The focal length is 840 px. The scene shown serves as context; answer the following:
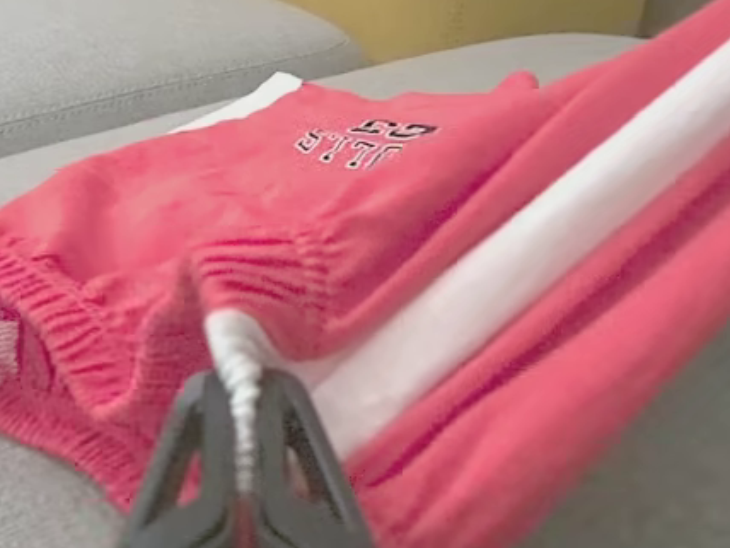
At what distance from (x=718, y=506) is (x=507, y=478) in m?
0.113

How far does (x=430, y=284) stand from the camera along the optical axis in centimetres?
14.6

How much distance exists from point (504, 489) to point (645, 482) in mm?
107

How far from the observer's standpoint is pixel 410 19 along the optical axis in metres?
0.805

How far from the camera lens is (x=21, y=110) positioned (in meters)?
0.572

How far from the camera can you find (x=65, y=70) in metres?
0.610

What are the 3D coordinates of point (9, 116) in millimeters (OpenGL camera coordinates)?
(-249, 111, -566)

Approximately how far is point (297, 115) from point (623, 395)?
0.926 feet

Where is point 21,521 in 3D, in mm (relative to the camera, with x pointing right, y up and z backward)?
(-79, -57, -180)

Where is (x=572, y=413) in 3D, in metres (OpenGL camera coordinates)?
(0.031, -0.021, -0.131)

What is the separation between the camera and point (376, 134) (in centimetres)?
35.6

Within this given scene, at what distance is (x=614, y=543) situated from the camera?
0.199 metres

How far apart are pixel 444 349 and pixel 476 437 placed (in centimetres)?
1.6

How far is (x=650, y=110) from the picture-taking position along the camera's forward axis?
15.7 centimetres

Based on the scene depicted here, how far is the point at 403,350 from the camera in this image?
0.449 feet

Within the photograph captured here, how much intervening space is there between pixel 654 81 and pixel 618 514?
0.329 ft

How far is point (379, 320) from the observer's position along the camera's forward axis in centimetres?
14.1
